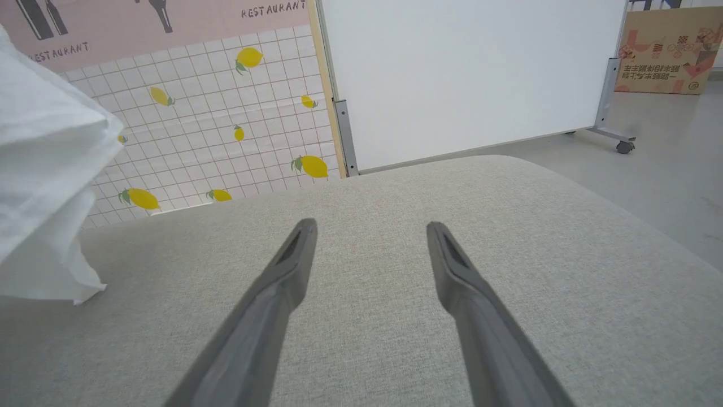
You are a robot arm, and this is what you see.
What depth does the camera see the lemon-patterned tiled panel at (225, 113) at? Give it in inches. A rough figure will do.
The lemon-patterned tiled panel at (225, 113) sits about 33 inches away.
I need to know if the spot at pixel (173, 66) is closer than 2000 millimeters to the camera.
yes
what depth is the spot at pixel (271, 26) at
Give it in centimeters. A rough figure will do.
74 centimeters, roughly.
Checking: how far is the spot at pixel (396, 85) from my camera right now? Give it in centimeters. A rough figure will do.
Estimated at 103 centimeters.
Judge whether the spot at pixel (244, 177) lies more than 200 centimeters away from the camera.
no
